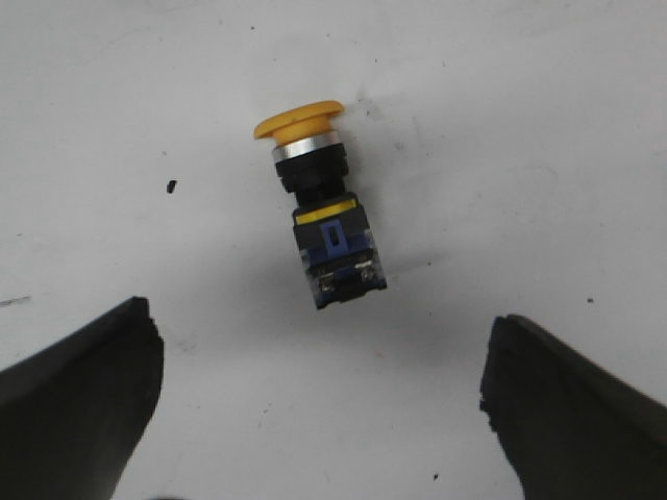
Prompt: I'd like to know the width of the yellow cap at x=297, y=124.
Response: Around 0.011 m.

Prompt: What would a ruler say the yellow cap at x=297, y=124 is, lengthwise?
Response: Around 0.036 m.

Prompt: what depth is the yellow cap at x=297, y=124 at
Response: Around 0.193 m.

